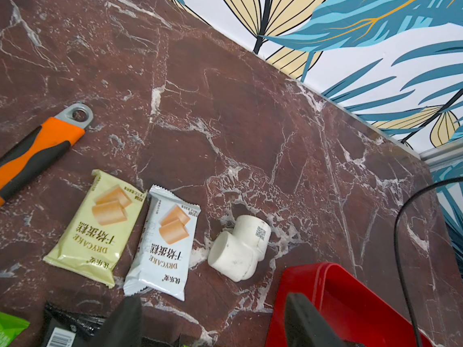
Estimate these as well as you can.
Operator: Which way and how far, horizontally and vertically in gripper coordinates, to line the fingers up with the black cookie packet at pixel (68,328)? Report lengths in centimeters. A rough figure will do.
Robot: Left 10 cm; down 10 cm
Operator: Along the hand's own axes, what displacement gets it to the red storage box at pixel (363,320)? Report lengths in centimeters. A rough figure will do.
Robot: Right 19 cm; down 25 cm; forward 15 cm
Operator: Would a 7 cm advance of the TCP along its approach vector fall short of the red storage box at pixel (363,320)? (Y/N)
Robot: Y
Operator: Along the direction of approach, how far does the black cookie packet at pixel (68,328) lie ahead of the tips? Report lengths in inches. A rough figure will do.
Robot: 2 in
